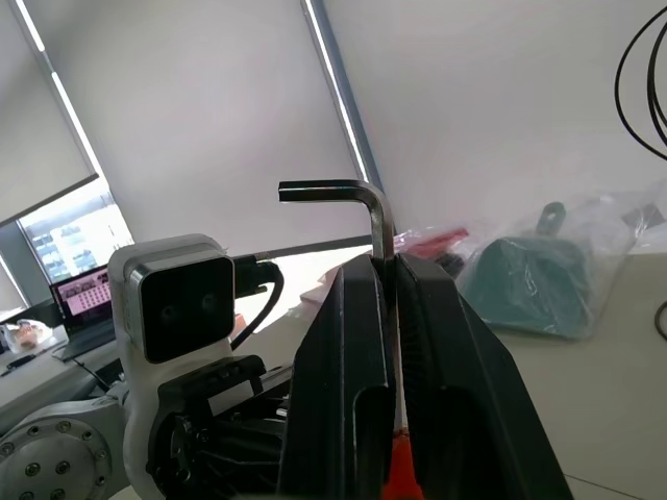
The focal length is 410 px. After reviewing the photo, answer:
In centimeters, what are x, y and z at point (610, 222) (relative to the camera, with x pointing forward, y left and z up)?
(55.0, -37.3, 3.4)

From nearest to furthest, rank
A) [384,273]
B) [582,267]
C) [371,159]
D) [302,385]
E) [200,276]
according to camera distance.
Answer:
1. [302,385]
2. [384,273]
3. [200,276]
4. [582,267]
5. [371,159]

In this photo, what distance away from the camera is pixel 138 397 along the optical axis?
0.541 feet

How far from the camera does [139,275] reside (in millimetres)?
149

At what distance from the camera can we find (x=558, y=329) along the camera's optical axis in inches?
17.26

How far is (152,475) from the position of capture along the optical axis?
0.513 ft

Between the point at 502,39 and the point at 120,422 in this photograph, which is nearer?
the point at 120,422

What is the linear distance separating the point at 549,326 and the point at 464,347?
444 millimetres

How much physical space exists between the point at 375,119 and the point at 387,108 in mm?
47

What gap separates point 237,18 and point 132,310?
3.615ft

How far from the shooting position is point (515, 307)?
488 millimetres

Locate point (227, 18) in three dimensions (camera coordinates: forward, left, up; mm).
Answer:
(1070, 267, 598)

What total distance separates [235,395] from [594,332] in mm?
405

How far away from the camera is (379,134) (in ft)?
3.353

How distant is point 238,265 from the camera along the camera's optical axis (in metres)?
0.191

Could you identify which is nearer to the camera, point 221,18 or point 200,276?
point 200,276

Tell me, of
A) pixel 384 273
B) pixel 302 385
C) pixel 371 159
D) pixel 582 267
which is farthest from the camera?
pixel 371 159

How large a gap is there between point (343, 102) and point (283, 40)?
213 millimetres

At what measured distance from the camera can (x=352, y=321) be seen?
6.9 cm

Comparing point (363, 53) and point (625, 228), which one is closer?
point (625, 228)

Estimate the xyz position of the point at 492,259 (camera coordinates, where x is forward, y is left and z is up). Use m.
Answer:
(0.549, -0.215, -0.016)

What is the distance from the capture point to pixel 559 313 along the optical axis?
1.488 ft

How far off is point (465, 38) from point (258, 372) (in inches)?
31.75
